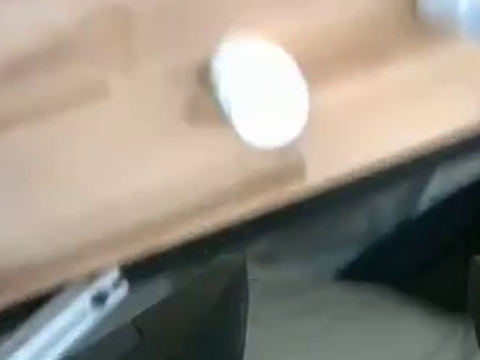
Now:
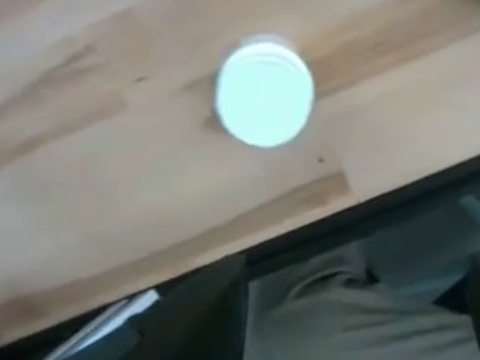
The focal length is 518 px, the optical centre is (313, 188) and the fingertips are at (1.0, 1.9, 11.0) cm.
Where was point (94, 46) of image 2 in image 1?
[81, 34]
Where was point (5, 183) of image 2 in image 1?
out of view
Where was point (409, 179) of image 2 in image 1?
[357, 169]
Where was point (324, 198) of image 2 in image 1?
[282, 183]
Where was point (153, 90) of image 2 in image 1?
[137, 78]
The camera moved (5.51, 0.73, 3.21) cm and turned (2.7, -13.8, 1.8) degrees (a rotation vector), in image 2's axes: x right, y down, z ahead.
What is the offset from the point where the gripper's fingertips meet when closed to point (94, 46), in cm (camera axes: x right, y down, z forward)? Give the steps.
Match in image 1: (81, 34)
Lens distortion: small
Without the rotation = (81, 34) rotated by (-2.7, 13.8, -1.8) degrees = (217, 75)
Shift in x = 217 - 94 = 123 px
Pixels from centre = 217 - 313 = -96 px
Depth = (focal length * move right - pixels from centre * move ahead) / shift = (518 * 5.51 - (-96) * 3.21) / 123 = (2854.18 - (-308.16)) / 123 = 3162.34 / 123 = 25.7 cm
Right of the camera = (x - centre x) * depth / focal length = (94 - 313) * 25.7 / 518 = -10.9 cm
Down from the camera = (y - centre y) * depth / focal length = (46 - 188) * 25.7 / 518 = -7.0 cm
From the fingertips = (right, down, depth) - fingertips = (-10.9, -7.0, 25.7) - (1.0, 1.9, 11.0) = (-11.9, -8.9, 14.7) cm
Would closing now pinch that exact spot? no
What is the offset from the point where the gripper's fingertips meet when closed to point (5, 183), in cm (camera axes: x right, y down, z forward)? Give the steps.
Match in image 1: out of view, so can't triangulate
Estimated depth: about 28.6 cm
Right of the camera: about -17.2 cm
Down from the camera: about -0.2 cm
From the fingertips = (right, down, depth) - fingertips = (-17.2, -0.2, 28.6) - (1.0, 1.9, 11.0) = (-18.2, -2.1, 17.6) cm
Would closing now pinch that exact spot? no
